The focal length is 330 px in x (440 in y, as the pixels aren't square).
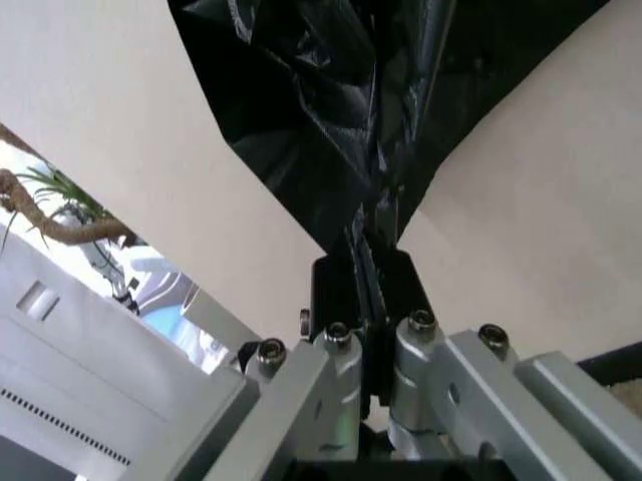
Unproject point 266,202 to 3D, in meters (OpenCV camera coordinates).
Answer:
(-0.073, -0.041, 0.459)

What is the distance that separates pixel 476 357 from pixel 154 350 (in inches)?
46.96

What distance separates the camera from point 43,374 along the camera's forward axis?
0.885m

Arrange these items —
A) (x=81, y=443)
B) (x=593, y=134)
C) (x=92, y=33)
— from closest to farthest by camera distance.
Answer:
1. (x=593, y=134)
2. (x=92, y=33)
3. (x=81, y=443)

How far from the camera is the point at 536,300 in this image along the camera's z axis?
1.432 feet

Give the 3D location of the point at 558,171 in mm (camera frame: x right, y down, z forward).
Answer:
(253, -55, 339)

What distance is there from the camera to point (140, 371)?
40.66 inches

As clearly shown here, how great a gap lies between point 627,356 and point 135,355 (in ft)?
3.903

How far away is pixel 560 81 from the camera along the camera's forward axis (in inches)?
11.64

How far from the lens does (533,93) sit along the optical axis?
30.6cm

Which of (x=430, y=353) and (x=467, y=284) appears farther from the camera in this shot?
(x=467, y=284)

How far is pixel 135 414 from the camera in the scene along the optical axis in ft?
3.229

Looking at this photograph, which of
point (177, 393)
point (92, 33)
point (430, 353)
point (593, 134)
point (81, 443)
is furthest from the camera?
point (177, 393)

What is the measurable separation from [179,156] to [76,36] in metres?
0.152

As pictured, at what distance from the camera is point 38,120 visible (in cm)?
47.7

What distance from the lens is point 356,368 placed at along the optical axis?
3.36 inches

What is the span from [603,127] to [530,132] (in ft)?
0.201

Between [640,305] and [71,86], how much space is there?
764mm

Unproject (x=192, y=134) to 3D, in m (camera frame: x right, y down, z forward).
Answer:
(-0.166, -0.106, 0.427)

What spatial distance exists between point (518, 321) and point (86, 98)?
64.5cm

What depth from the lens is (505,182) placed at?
360 mm

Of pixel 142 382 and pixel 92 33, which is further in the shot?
pixel 142 382

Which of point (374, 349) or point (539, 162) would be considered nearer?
point (374, 349)
